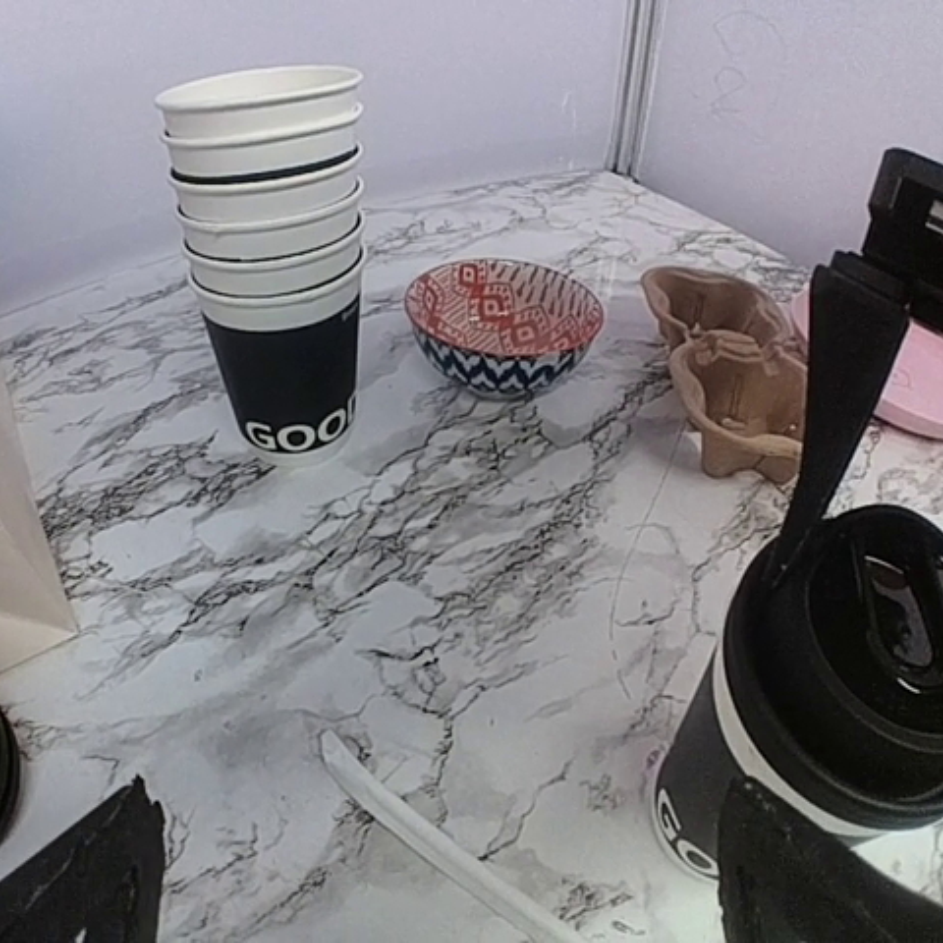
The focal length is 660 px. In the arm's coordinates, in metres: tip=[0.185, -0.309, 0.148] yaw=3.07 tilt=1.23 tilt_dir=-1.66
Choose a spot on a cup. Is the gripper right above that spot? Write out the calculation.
Cup: at (287, 348)
Going straight down, the gripper lands at: (421, 937)
Gap right in the image ≈ -0.064 m
Gap up in the image ≈ 0.225 m
Image right, in the arm's axes = (cos(yaw), sin(yaw)) = (cos(3.07), sin(3.07)) = (-0.997, 0.072)
Image up, in the arm's axes = (-sin(yaw), cos(yaw)) = (-0.072, -0.997)
Move = gap right × image right + gap up × image up = -0.064 × (-0.997, 0.072) + 0.225 × (-0.072, -0.997) = (0.048, -0.229) m
Target = tip + move = (0.185, -0.309) + (0.048, -0.229) = (0.233, -0.538) m
Length of the move = √(0.048² + (-0.229)²) = 0.234 m
Lined up (within 0.02 m)? 0.234 ≥ 0.02, so no
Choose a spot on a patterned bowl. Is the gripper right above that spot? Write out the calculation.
Patterned bowl: at (501, 325)
Going straight down, the gripper lands at: (421, 937)
Gap right in the image ≈ 0.051 m
Gap up in the image ≈ 0.355 m
Image right, in the arm's axes = (cos(yaw), sin(yaw)) = (cos(3.07), sin(3.07)) = (-0.997, 0.072)
Image up, in the arm's axes = (-sin(yaw), cos(yaw)) = (-0.072, -0.997)
Move = gap right × image right + gap up × image up = 0.051 × (-0.997, 0.072) + 0.355 × (-0.072, -0.997) = (-0.076, -0.350) m
Target = tip + move = (0.185, -0.309) + (-0.076, -0.350) = (0.109, -0.659) m
Length of the move = √((-0.076)² + (-0.350)²) = 0.358 m
Lined up (within 0.02 m)? 0.358 ≥ 0.02, so no
